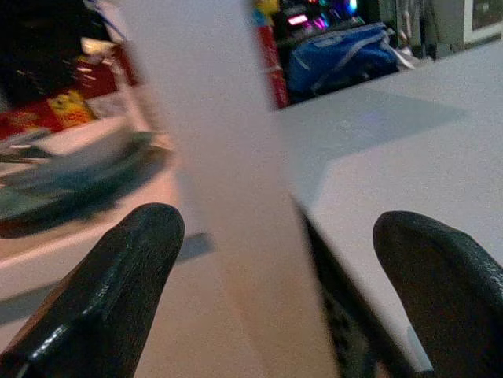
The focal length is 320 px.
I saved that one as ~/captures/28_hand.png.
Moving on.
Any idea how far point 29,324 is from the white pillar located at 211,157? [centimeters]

24.6 centimeters

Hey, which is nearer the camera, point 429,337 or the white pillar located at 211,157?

Point 429,337

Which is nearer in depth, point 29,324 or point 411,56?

Point 29,324

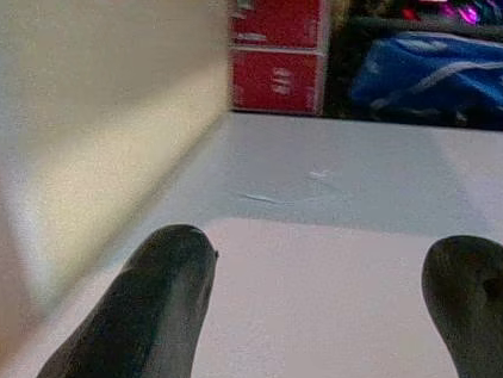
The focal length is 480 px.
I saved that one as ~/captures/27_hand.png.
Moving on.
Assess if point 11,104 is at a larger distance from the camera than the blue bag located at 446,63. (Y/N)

N

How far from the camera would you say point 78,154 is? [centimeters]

35.7 centimeters

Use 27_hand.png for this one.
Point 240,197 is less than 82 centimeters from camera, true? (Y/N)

Y

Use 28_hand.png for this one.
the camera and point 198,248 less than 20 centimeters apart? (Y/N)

N

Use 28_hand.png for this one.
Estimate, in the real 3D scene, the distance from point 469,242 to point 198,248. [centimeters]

28.6 centimeters

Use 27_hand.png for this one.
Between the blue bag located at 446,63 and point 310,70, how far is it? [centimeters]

23.4 centimeters

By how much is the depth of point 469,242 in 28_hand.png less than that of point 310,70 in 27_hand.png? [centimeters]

74.0 centimeters

